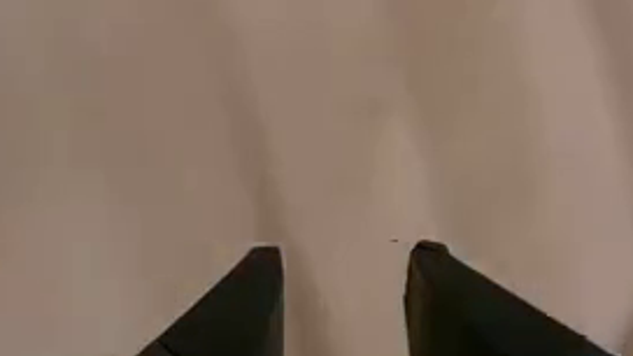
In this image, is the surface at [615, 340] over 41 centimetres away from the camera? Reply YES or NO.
NO

